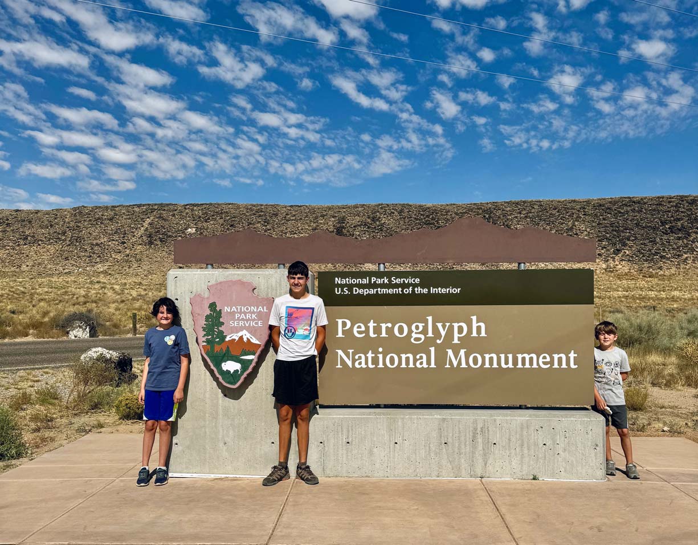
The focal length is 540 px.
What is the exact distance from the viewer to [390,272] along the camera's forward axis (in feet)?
16.7

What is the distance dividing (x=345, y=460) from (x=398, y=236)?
6.94 feet

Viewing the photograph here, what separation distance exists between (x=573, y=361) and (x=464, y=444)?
127cm

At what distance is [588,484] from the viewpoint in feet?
15.5

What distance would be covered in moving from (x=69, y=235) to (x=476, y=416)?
74.4 metres

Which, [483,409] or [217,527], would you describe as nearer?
[217,527]

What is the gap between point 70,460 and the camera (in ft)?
18.2

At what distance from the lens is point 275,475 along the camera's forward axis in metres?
4.73

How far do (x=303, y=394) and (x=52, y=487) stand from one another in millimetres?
2324

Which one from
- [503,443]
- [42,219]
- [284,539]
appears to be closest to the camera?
[284,539]

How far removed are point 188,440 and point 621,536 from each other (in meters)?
3.59

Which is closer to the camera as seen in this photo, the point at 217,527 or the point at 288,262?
the point at 217,527

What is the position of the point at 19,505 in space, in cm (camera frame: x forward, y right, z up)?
(428, -261, -184)

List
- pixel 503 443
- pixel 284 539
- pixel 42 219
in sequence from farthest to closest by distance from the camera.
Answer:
pixel 42 219, pixel 503 443, pixel 284 539

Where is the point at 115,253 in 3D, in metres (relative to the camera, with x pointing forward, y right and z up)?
(64.62, -27.85, 2.21)

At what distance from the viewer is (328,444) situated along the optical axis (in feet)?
16.1

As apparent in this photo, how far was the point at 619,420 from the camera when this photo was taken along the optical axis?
4957 mm

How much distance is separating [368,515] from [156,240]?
67.8m

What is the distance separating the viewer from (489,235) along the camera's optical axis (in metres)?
5.00

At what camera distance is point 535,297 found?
5004 millimetres

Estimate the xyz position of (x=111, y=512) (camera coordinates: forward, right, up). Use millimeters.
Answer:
(4094, -1799, -1818)

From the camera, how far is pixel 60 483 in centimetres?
480

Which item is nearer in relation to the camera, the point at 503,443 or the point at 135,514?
the point at 135,514
